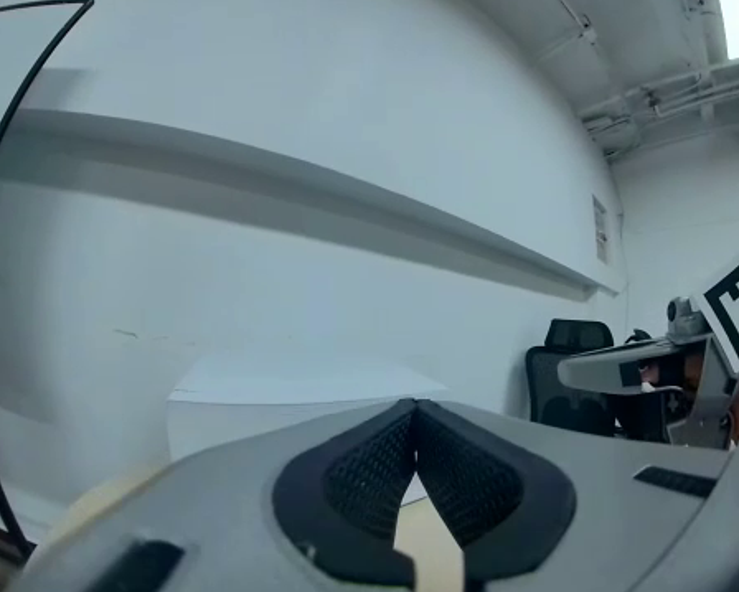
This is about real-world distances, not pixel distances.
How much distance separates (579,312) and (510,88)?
169.0 cm

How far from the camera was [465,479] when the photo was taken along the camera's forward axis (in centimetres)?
7.3

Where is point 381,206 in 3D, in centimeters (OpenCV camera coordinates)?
(3.7, -30.3, 81.2)

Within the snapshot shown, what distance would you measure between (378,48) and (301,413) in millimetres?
1079

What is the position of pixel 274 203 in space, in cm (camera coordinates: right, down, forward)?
(-28.8, -26.9, 70.4)

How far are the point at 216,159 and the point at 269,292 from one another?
40.6 cm

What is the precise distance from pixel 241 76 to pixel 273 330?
697mm

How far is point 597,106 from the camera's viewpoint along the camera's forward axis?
1.251 metres

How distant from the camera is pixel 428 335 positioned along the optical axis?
0.926m

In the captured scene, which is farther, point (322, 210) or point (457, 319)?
point (457, 319)

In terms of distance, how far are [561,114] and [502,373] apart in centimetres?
199.3

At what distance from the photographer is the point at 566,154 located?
4.094ft

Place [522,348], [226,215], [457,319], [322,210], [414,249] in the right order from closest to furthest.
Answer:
[226,215] < [322,210] < [414,249] < [457,319] < [522,348]

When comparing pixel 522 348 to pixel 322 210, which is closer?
pixel 322 210

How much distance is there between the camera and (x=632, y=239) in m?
1.685

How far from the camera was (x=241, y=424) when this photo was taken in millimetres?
300

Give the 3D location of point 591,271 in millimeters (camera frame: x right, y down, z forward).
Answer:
(1572, -157, 1346)

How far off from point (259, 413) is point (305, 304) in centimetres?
46.0

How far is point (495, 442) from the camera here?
69mm

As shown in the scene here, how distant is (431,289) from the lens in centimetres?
93.4

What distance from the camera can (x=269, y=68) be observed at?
0.515 meters

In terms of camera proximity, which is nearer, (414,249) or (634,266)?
(414,249)

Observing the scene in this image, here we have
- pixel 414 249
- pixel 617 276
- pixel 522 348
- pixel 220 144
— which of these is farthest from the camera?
pixel 617 276
